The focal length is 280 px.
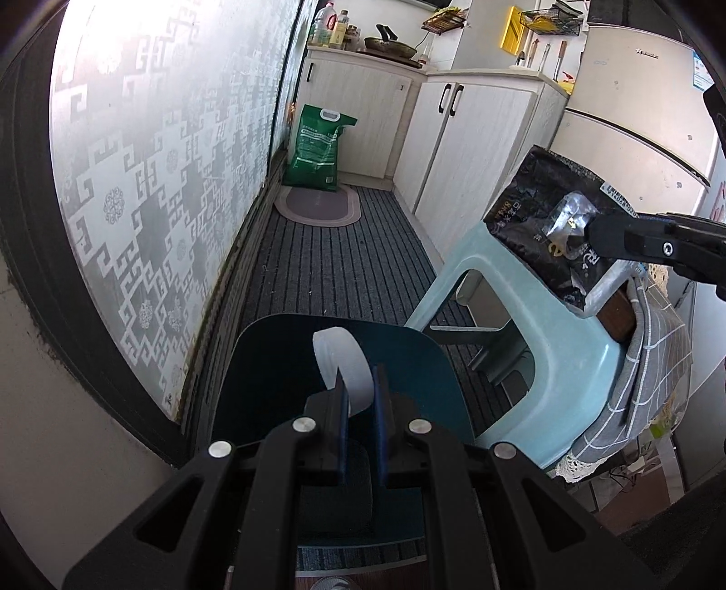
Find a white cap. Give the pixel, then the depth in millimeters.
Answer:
[343, 363], 107 millimeters

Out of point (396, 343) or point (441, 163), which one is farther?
point (441, 163)

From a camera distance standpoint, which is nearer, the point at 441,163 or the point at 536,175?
the point at 536,175

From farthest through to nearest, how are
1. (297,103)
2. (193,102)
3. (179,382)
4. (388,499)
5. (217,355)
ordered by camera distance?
(297,103)
(217,355)
(388,499)
(179,382)
(193,102)

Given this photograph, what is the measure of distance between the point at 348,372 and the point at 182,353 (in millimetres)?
326

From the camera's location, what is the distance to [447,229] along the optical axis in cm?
85.3

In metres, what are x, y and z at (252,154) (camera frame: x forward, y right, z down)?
(0.594, -0.273, -0.369)

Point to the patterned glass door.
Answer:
(150,181)

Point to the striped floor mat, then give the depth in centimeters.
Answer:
(344, 253), 90.5 centimeters

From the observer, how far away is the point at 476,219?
69.9 centimetres

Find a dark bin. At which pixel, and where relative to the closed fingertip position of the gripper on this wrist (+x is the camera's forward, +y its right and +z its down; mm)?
(282, 363), offset (181, -91, 38)

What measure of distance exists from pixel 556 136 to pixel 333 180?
102.7 cm

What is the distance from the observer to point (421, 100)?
3.479 ft

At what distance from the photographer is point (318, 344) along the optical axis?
0.115 metres

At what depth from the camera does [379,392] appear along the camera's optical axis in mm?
97

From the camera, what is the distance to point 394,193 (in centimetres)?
142.1

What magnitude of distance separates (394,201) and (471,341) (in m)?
1.021

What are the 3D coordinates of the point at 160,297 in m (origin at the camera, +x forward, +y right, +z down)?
(0.249, -0.220, -0.003)

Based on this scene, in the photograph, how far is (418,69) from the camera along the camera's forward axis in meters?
0.999

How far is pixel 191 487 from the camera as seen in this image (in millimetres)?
50

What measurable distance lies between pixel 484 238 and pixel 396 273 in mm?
607

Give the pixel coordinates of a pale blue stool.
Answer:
[521,336]
